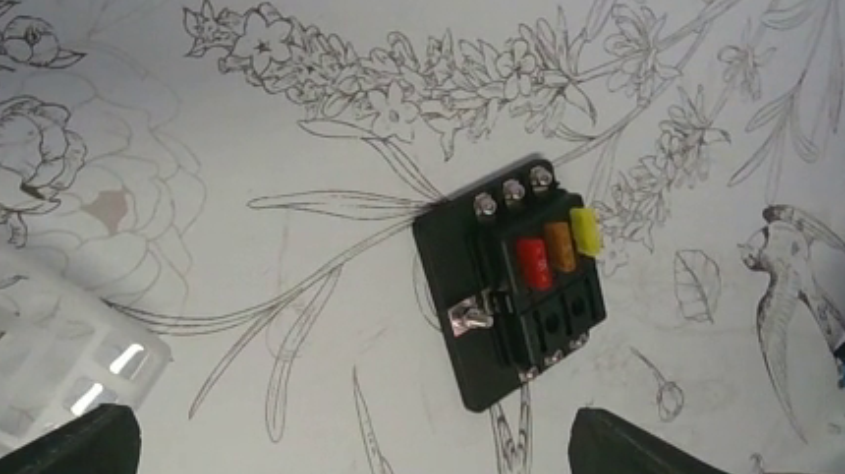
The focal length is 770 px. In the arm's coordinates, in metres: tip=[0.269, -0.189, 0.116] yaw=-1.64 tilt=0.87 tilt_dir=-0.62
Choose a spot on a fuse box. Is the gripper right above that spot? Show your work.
Fuse box: at (509, 246)
Going straight down, the gripper lands at: (164, 339)
Offset right in the image ≈ 0.129 m
Offset up in the image ≈ 0.024 m
Image right, in the arm's axes = (cos(yaw), sin(yaw)) = (cos(-1.64), sin(-1.64)) = (-0.069, -0.998)
Image up, in the arm's axes = (-sin(yaw), cos(yaw)) = (0.998, -0.069)
Move = offset right × image right + offset up × image up = 0.129 × (-0.069, -0.998) + 0.024 × (0.998, -0.069) = (0.015, -0.130) m
New position = tip + move = (0.269, -0.189) + (0.015, -0.130) = (0.284, -0.319) m
Length of the move = √(0.015² + (-0.130)²) = 0.131 m
Lined up (within 0.02 m)? 0.131 ≥ 0.02, so no
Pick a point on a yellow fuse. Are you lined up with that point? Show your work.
Yellow fuse: at (584, 223)
Going straight down, the gripper lands at: (164, 339)
Offset right in the image ≈ 0.160 m
Offset up in the image ≈ 0.032 m
Image right, in the arm's axes = (cos(yaw), sin(yaw)) = (cos(-1.64), sin(-1.64)) = (-0.069, -0.998)
Image up, in the arm's axes = (-sin(yaw), cos(yaw)) = (0.998, -0.069)
Move = offset right × image right + offset up × image up = 0.160 × (-0.069, -0.998) + 0.032 × (0.998, -0.069) = (0.021, -0.162) m
New position = tip + move = (0.269, -0.189) + (0.021, -0.162) = (0.290, -0.351) m
Length of the move = √(0.021² + (-0.162)²) = 0.163 m
Lined up (within 0.02 m)? 0.163 ≥ 0.02, so no
